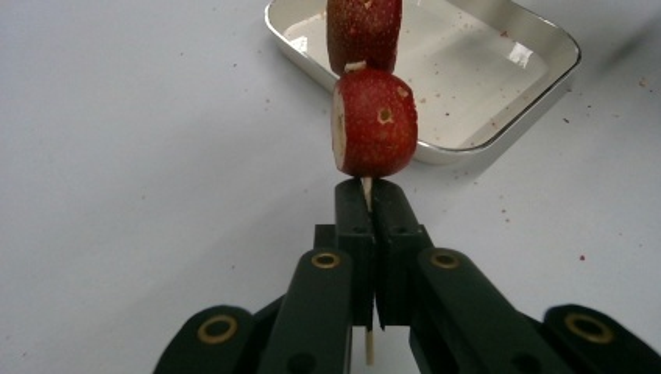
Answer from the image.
Point <540, 137> vs point <198, 270>: is the first one nearer the camera? Write 1 for yes and 0 for no.
0

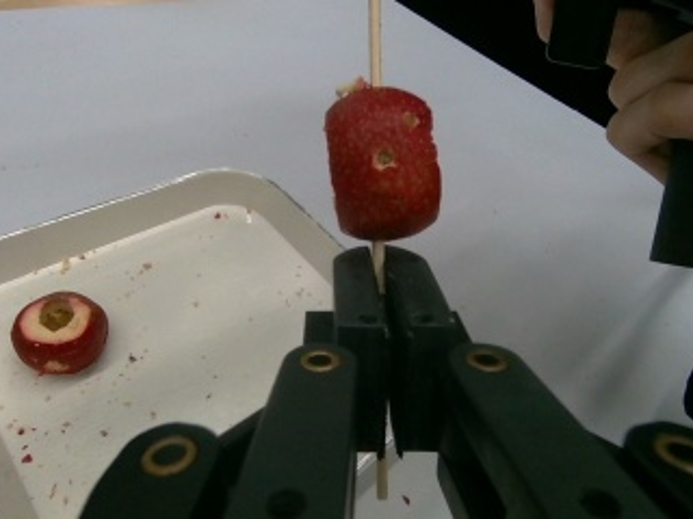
Point <276, 76> vs point <18, 277>: is the first one nearer the camera? Write 1 for yes and 0 for no.
0

